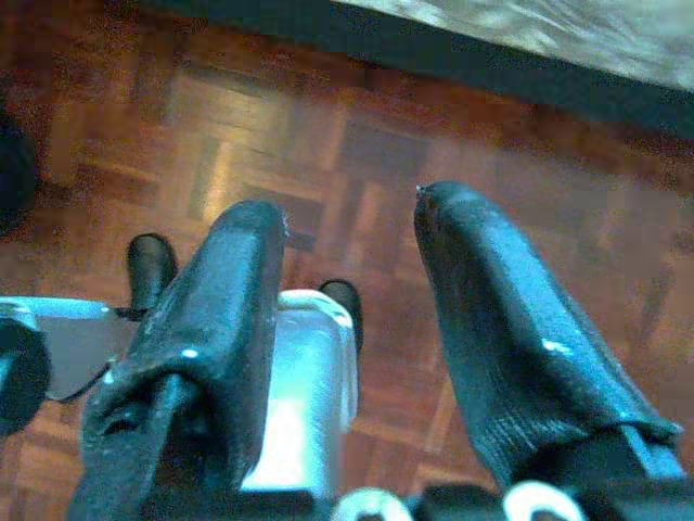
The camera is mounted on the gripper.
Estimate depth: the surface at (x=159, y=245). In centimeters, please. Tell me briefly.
About 66 cm.
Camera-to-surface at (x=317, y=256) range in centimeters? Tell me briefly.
It's about 68 cm away.
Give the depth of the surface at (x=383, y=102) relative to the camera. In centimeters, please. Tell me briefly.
It's roughly 66 cm from the lens.
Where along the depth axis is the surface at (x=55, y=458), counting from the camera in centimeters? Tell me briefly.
It's about 72 cm away.
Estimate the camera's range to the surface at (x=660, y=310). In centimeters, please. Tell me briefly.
That's 69 cm.
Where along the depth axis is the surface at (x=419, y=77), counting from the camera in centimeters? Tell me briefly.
Looks like 66 cm.
